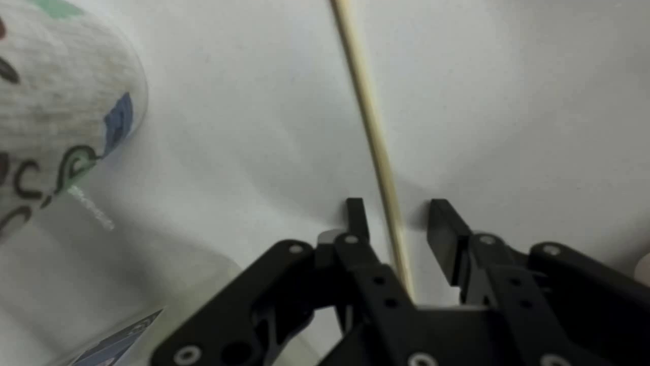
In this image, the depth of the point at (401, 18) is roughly 0.141 metres.
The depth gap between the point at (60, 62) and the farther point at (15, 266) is 0.087 metres.
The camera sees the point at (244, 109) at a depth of 0.155 metres.
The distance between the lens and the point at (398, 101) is 0.152 metres.
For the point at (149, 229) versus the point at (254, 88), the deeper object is the point at (149, 229).
